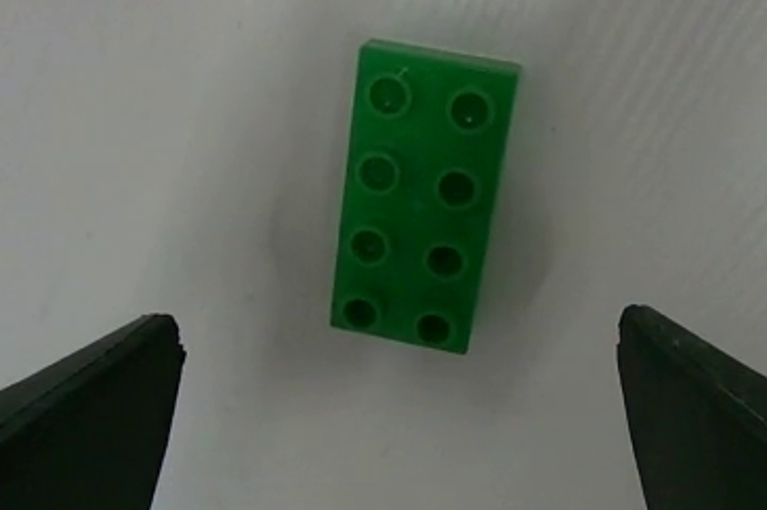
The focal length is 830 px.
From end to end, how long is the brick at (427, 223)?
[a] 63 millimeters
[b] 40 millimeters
a
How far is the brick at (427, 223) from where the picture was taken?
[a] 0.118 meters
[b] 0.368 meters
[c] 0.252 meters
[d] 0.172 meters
d
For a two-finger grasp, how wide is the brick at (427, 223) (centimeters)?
3.0 centimeters.
